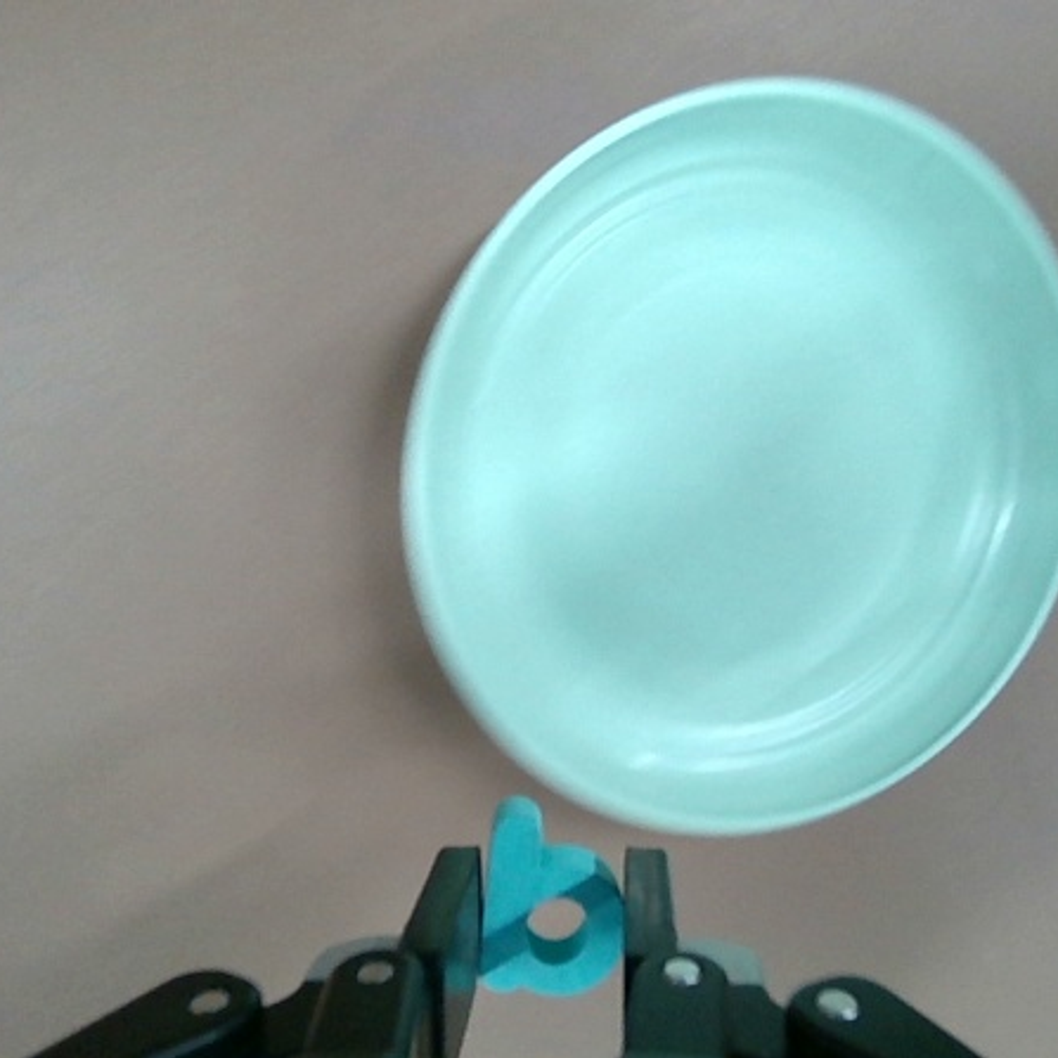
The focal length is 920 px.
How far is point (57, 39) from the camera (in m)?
0.200
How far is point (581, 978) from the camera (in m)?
0.150
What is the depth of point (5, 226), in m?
0.205
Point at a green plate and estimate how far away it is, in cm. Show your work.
Location: (749, 436)
Opposite edges: (578, 798), (920, 114)
Span in the image = √((920 − 578)² + (798 − 114)²) = 765 px
Real span ≈ 20.0 cm
Distance = focal length × real span / span in the image = 920 × 20.0 / 765 = 24.1 cm
